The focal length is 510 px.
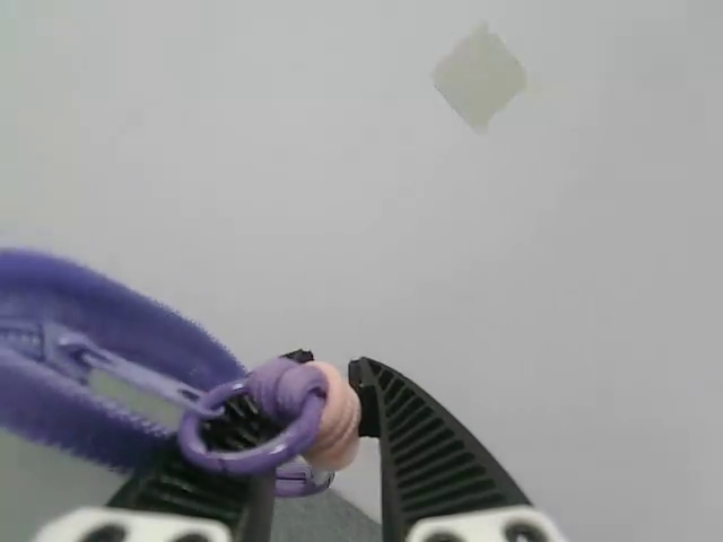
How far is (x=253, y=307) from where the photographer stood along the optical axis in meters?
0.42

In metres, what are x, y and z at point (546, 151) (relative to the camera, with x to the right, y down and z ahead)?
(0.142, -0.085, 0.385)

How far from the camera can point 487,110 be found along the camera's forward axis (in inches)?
14.81

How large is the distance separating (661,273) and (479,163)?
168 millimetres

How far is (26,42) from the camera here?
14.04 inches

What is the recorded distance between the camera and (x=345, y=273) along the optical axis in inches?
16.24

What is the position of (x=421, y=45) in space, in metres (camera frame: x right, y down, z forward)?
(0.047, -0.156, 0.364)

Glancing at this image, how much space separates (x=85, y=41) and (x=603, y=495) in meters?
0.55

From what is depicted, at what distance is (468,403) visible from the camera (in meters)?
0.44

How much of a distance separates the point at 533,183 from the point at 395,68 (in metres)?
0.14

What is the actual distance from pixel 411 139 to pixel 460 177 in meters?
0.05

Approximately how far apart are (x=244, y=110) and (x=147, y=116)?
0.07 meters

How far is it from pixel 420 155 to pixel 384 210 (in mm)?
50

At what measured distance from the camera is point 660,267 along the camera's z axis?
1.316 ft

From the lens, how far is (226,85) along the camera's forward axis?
374mm

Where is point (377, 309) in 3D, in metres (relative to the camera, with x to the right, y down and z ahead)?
(0.018, 0.036, 0.421)

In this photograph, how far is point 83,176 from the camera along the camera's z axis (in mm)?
390

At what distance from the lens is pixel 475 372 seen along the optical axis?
1.431 feet
